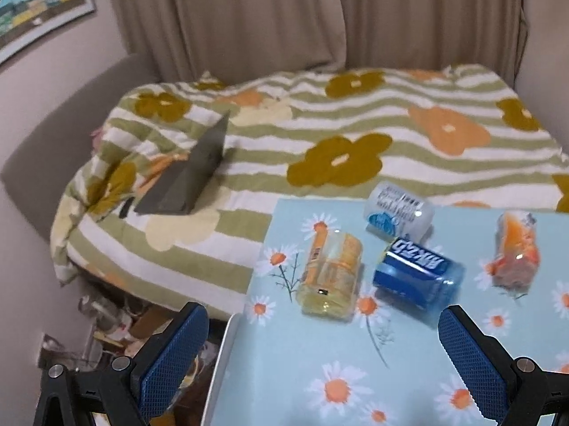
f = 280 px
Query: Taking x to grow rightward, would the offset dx = x_object - x_centre for the white bottle at pixel (397,213) be positive or negative?
(1) negative
(2) positive
Result: (2) positive
Query: With the gripper at the image centre, which of its sides is more likely to bump the white bottle at pixel (397,213), left or right?
(1) right
(2) left
Result: (1) right
